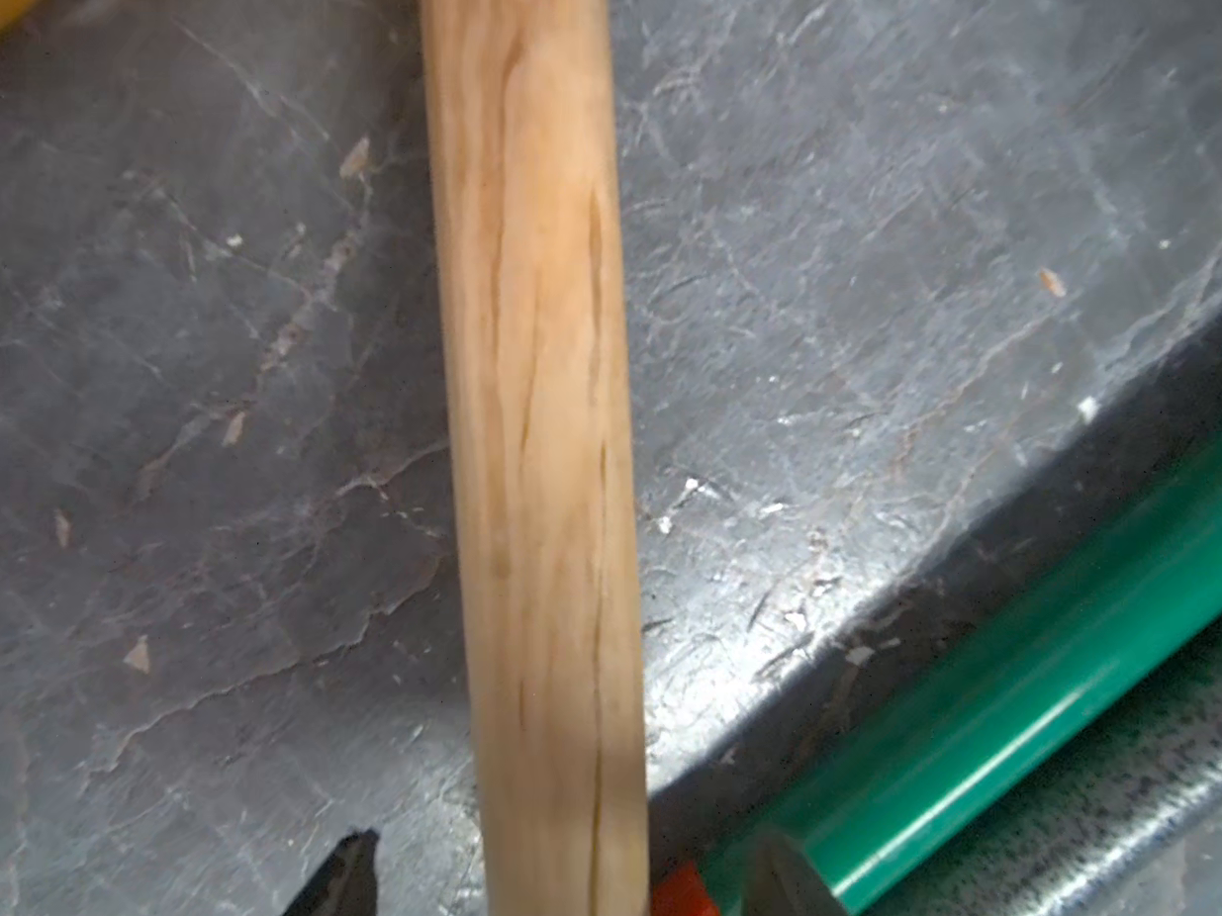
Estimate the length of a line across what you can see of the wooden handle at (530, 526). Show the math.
Real size ≈ 2.4 cm
Edge pixels: (457, 531), (635, 519)
Size in pixels = √((635 - 457)² + (531 - 519)²) = 178 px
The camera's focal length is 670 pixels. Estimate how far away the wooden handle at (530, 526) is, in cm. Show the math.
Depth = focal length × real size / size in pixels = 670 × 2.4 / 178 = 9.0 cm
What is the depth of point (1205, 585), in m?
0.115
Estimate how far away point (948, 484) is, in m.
0.131
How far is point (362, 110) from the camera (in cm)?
10.9
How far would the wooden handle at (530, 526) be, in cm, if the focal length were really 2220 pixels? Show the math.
Depth = focal length × real size / size in pixels = 2220 × 2.4 / 178 = 29.9 cm
